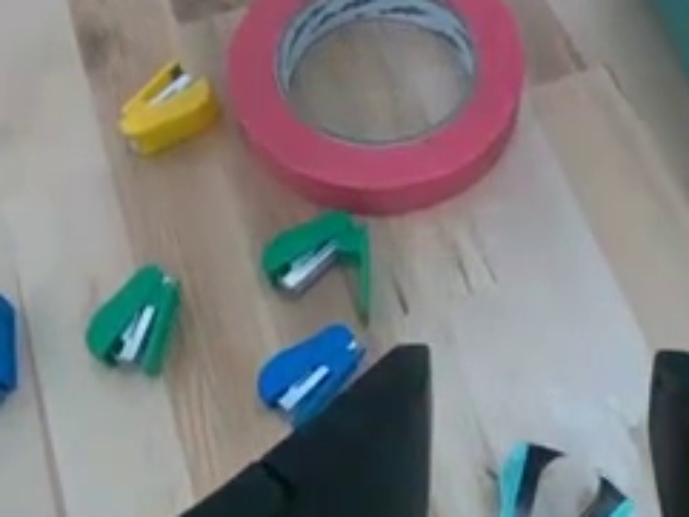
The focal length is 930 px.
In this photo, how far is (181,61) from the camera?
413 mm

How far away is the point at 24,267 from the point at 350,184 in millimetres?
133

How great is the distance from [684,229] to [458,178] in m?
0.094

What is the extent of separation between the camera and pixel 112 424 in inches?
13.88

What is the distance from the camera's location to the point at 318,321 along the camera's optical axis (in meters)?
0.360

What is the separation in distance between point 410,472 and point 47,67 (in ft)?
1.218

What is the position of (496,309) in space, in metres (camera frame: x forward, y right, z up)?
(0.355, 0.059, -0.020)

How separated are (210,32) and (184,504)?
7.95 inches

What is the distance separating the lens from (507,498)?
315mm

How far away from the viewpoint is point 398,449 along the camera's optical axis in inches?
3.19

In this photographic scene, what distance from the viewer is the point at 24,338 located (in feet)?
1.212

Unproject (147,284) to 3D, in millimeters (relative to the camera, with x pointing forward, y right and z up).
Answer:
(357, -72, -9)

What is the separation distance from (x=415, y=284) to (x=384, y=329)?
0.022 m

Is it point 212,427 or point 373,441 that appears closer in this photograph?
point 373,441

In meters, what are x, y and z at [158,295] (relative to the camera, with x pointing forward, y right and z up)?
(0.357, -0.068, -0.014)

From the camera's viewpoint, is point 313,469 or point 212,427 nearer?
point 313,469

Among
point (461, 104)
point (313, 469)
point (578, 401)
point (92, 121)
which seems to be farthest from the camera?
point (92, 121)

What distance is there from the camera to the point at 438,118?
0.390 meters

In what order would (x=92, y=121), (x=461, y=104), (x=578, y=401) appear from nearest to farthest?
(x=578, y=401) < (x=461, y=104) < (x=92, y=121)

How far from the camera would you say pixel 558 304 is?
1.160ft

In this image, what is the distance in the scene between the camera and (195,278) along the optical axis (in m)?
0.372

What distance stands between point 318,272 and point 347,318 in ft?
0.068

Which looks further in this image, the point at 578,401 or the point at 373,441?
the point at 578,401
